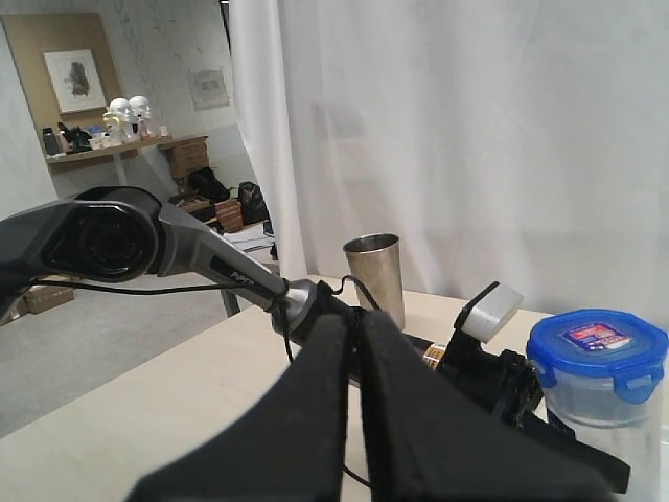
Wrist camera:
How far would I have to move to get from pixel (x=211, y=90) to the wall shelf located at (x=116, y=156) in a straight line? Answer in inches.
55.3 in
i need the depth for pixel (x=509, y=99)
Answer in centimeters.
74.3 cm
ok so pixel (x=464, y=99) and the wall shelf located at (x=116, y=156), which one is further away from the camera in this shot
the wall shelf located at (x=116, y=156)
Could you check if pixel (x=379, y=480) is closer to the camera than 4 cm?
no
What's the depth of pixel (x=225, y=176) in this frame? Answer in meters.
5.724 m
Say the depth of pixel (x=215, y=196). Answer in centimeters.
541.2 cm
